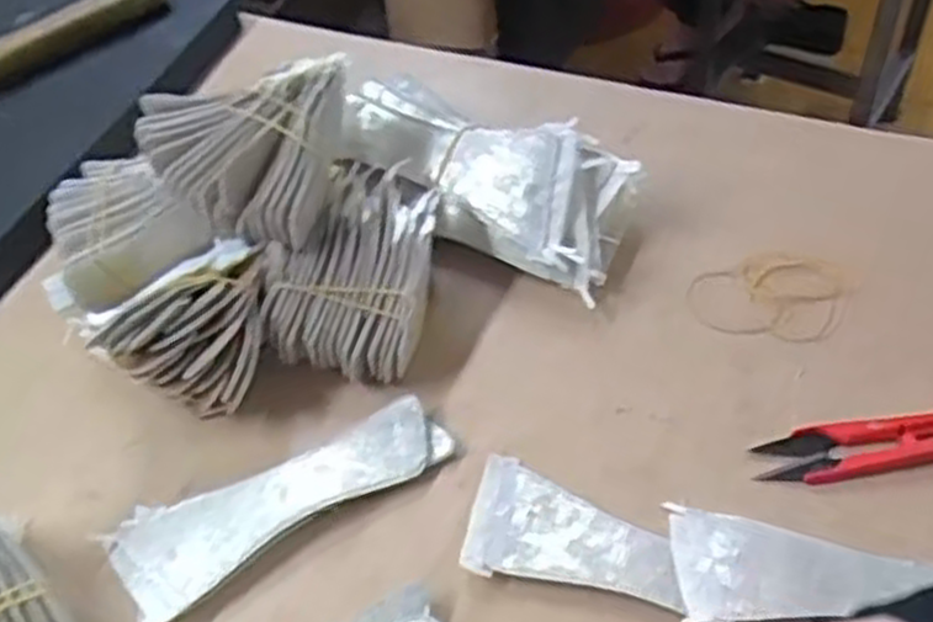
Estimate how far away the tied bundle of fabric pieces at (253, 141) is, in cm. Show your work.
Endpoints: (134, 137), (341, 137)
Actual size ≈ 11.0 cm
Size in the image = 341 - 134 = 207 px
Focal length ≈ 980 px
Distance from the camera = focal length · actual size / size in the image = 980 · 11.0 / 207 = 52.1 cm
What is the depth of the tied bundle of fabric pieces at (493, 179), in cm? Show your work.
Endpoints: (344, 100), (625, 232)
Actual size ≈ 17.9 cm
Size in the image = √((625 - 344)² + (232 - 100)²) = 310 px
Distance from the camera = focal length · actual size / size in the image = 980 · 17.9 / 310 = 56.6 cm
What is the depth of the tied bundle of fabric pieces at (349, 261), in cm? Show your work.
Endpoints: (350, 163), (350, 382)
Actual size ≈ 12.0 cm
Size in the image = 382 - 163 = 219 px
Distance from the camera = focal length · actual size / size in the image = 980 · 12.0 / 219 = 53.7 cm
